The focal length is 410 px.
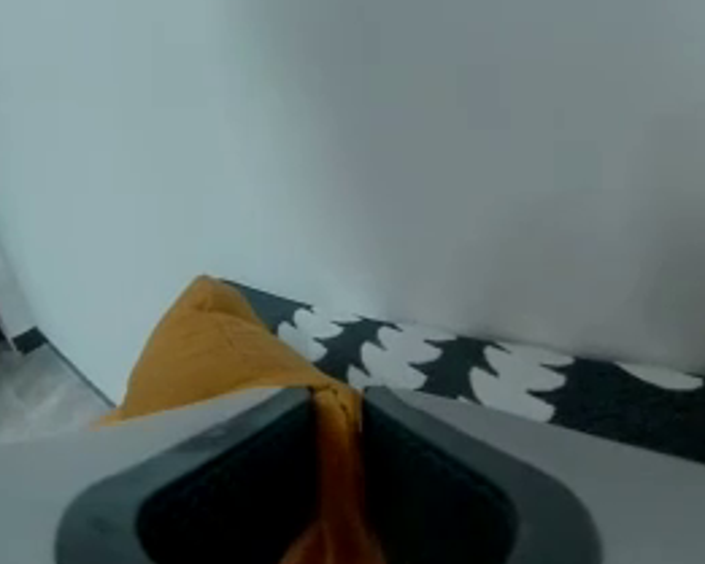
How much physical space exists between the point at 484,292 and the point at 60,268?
83.3cm

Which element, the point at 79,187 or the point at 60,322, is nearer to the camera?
the point at 79,187

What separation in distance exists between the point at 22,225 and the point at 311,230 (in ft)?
3.12

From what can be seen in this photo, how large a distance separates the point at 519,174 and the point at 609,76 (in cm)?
6.0

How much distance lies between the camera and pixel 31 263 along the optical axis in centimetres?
92.7

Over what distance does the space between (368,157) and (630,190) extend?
0.14m

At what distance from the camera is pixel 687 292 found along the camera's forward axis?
165 millimetres

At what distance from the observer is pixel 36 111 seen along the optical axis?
19.59 inches

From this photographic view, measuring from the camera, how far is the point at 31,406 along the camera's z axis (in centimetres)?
123.9

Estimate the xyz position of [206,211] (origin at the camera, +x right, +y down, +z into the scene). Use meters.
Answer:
(-0.125, -0.057, 0.335)

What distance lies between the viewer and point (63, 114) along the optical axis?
1.433 ft

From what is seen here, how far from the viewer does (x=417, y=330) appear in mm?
249

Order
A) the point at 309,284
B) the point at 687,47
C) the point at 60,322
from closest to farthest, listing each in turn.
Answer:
the point at 687,47 < the point at 309,284 < the point at 60,322

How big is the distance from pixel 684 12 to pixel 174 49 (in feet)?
1.07

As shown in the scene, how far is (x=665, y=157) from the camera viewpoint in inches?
5.70

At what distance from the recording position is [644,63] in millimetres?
131

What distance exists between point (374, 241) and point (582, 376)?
13.7cm

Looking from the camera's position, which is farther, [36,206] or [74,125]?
[36,206]

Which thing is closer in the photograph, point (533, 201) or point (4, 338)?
point (533, 201)

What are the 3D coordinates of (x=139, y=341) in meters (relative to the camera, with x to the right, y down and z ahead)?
(-0.323, 0.101, 0.593)

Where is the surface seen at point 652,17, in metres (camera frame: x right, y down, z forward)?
(0.123, -0.098, 0.120)

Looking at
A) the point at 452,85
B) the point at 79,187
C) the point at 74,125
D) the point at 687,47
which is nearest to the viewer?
the point at 687,47

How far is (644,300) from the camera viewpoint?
17.8cm
